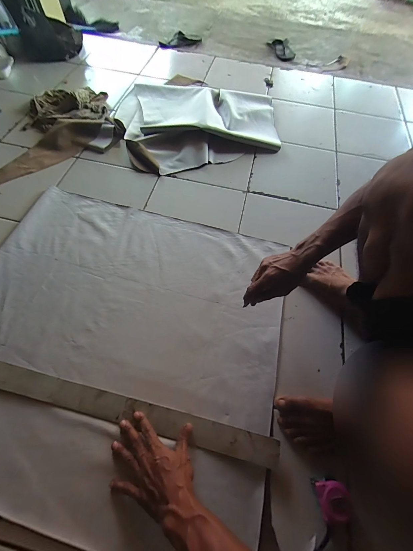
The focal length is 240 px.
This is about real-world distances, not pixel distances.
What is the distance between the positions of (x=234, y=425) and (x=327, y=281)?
1.283 feet

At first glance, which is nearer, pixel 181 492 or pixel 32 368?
pixel 181 492

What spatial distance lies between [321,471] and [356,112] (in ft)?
4.010

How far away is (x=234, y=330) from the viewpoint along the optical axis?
1.892 ft

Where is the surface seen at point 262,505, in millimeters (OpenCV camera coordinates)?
(100, 408, 434)

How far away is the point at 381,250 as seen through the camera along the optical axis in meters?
0.324

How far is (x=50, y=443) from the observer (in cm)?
45.9

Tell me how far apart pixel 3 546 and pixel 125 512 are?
0.199m

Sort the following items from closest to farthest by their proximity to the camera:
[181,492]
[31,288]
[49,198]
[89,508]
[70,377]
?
[181,492] < [89,508] < [70,377] < [31,288] < [49,198]

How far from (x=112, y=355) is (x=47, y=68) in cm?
137.6

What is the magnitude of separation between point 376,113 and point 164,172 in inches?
35.87

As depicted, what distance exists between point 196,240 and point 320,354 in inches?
16.85

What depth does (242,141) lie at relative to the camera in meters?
0.838

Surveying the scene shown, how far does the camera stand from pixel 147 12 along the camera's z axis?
1.444m

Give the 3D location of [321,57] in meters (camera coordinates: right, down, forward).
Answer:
(0.588, -1.114, 1.193)

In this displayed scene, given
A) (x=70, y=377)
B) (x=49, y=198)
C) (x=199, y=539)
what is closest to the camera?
(x=199, y=539)

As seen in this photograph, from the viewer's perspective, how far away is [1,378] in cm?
50.0

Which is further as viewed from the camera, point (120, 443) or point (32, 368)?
point (32, 368)

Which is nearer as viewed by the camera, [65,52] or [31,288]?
[31,288]

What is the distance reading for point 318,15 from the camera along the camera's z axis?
5.793 feet

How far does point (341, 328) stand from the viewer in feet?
1.936

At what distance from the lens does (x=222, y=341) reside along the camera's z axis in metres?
0.565

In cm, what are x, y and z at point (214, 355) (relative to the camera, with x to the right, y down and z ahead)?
(1.7, 18.3, 55.1)
